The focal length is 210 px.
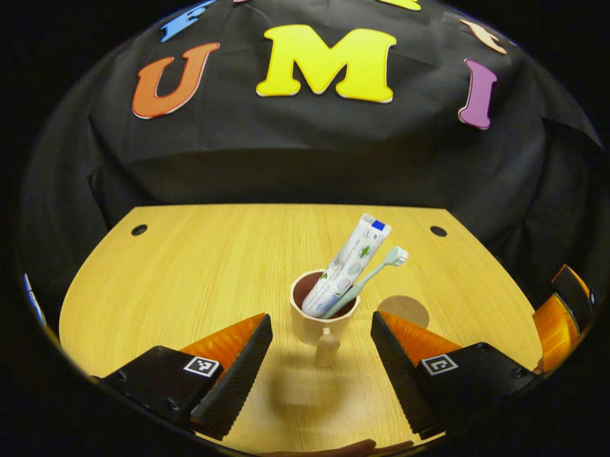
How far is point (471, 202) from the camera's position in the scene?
517 millimetres

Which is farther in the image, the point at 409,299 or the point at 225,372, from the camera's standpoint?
the point at 409,299

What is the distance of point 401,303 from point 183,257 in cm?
41.7

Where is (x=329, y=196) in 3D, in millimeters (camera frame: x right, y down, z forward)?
(66, -100, 544)

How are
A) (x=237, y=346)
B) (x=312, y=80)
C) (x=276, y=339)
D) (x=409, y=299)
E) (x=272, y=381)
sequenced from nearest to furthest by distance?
(x=237, y=346) < (x=272, y=381) < (x=276, y=339) < (x=409, y=299) < (x=312, y=80)

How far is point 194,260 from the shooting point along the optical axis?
1.163 ft

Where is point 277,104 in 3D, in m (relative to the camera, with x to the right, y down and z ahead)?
(-0.073, -0.331, 0.392)

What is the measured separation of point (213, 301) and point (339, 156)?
0.444m

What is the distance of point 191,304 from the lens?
265mm

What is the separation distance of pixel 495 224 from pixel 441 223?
0.328 meters

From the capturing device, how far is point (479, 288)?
287 millimetres

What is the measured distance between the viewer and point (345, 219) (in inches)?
20.15

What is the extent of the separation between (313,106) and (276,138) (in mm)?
124

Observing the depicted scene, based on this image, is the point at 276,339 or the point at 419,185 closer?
the point at 276,339

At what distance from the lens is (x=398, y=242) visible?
43.0 cm

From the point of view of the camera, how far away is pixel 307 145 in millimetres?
449

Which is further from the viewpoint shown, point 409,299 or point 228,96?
point 228,96

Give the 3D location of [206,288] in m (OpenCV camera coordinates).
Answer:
(-0.166, 0.111, 0.297)

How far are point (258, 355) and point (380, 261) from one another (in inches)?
12.62

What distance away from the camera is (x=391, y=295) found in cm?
29.4

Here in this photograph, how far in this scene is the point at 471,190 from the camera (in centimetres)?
49.5

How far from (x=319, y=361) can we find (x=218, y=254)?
291mm

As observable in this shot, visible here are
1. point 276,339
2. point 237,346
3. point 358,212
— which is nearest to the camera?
point 237,346
